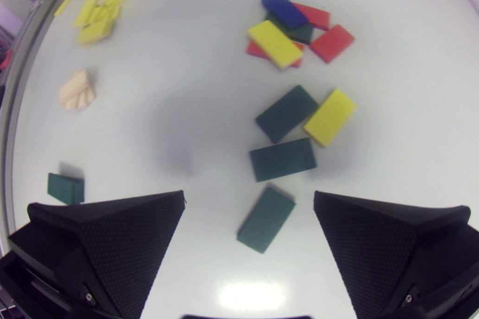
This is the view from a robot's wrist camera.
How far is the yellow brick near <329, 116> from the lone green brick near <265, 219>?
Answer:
8.2 centimetres
